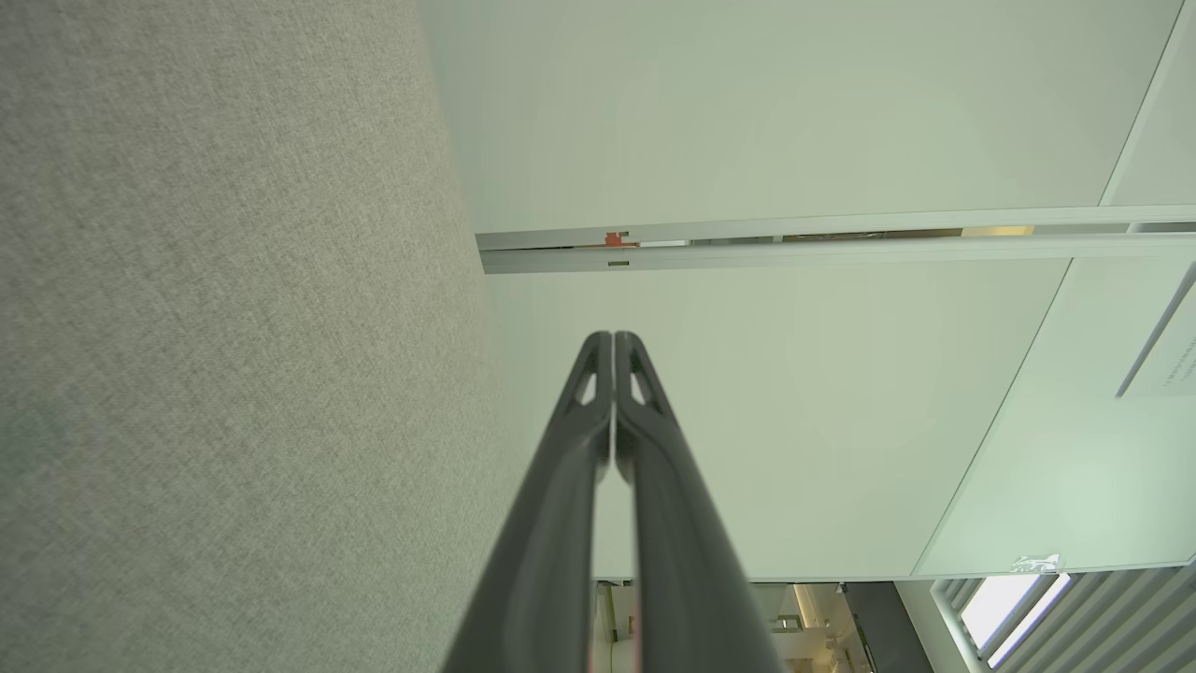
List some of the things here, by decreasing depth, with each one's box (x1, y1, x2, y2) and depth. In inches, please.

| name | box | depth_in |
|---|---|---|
| white partition panel | [487, 259, 1067, 580] | 36.7 |
| white partition panel | [421, 0, 1181, 233] | 25.1 |

